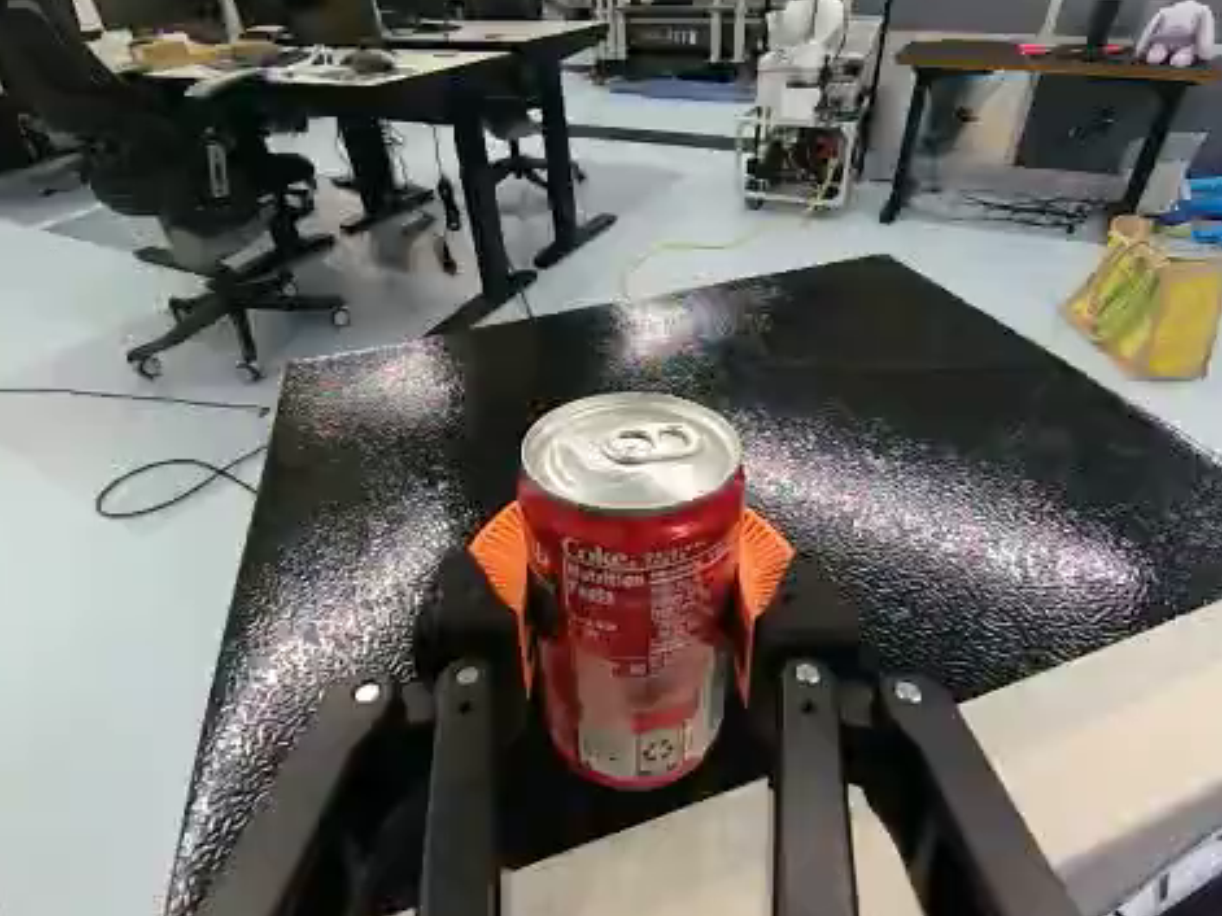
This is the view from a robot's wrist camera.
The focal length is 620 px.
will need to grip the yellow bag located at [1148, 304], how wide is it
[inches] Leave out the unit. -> 15.3
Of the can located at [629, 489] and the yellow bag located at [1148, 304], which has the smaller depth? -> can
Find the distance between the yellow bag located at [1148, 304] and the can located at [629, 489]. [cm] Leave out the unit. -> 220.2
